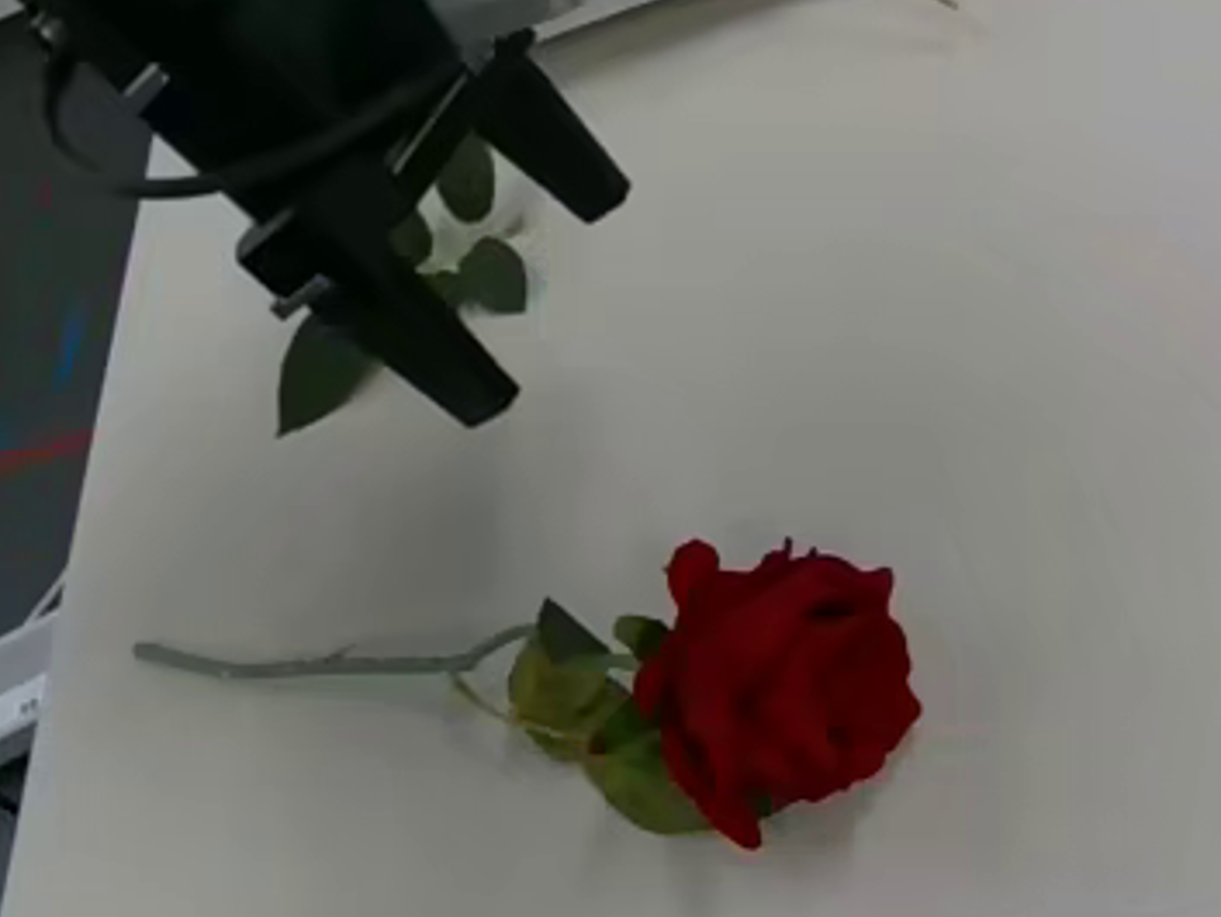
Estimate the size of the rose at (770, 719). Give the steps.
Physical span ≈ 8.6 cm
Endpoints: (737, 842), (816, 556)
Span in pixels = sqrt((816 - 737)^2 + (842 - 556)^2) = 297 px
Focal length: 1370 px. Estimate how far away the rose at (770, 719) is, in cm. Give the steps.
Distance = focal length * physical span / span in pixels = 1370 * 8.6 / 297 = 39.7 cm
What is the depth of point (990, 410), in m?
0.461
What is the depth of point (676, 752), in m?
0.383
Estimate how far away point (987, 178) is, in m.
0.522
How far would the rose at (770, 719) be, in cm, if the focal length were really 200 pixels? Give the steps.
Distance = focal length * physical span / span in pixels = 200 * 8.6 / 297 = 5.8 cm
